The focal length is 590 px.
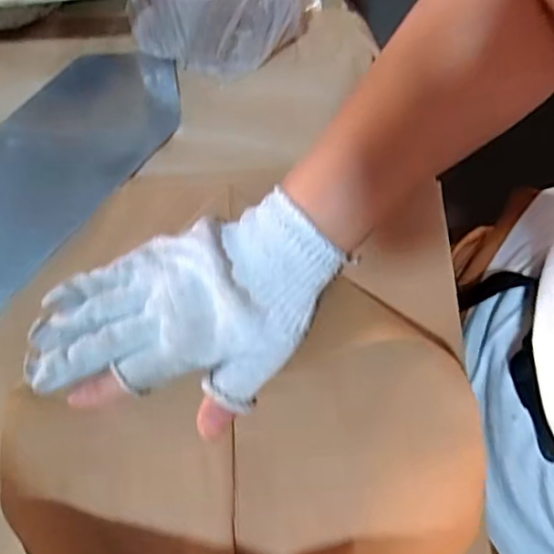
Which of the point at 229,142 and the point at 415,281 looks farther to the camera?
the point at 229,142

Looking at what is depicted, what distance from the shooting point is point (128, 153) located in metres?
0.411

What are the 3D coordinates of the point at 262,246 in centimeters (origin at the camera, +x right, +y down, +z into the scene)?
(-0.9, -1.7, 32.9)

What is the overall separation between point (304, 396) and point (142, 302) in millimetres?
108

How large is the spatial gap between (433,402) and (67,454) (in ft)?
0.661

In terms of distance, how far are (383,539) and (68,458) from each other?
0.174 meters

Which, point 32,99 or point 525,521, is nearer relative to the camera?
point 525,521

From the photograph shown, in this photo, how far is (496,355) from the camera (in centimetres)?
36.3

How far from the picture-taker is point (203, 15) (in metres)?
0.407

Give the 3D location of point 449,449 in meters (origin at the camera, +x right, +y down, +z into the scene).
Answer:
(0.087, 0.089, 0.309)

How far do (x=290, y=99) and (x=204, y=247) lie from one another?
6.50 inches

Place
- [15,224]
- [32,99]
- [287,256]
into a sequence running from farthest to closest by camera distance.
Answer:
[32,99] > [15,224] > [287,256]

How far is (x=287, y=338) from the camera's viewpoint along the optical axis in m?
0.330

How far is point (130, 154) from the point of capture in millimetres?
411

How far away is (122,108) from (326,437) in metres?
0.272

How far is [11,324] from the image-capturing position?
414 millimetres

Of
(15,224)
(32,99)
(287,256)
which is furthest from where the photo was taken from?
(32,99)

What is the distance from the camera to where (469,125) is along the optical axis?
34.3cm

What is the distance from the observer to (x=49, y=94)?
420 mm

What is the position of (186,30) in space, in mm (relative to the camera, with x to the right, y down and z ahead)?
(-65, -174, 418)

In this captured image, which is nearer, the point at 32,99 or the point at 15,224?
the point at 15,224

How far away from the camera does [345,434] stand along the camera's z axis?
1.064ft
